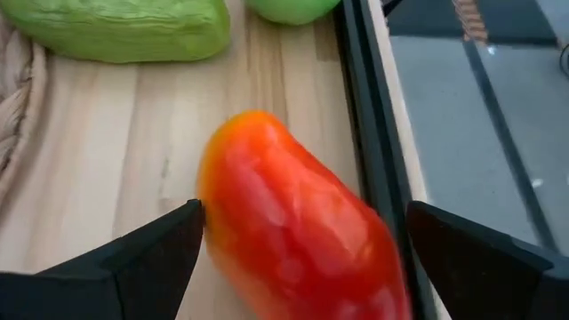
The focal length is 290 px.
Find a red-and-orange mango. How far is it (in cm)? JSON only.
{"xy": [293, 232], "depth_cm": 9.6}
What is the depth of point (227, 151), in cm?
11.3
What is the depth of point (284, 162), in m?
0.108
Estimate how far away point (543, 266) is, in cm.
6.0
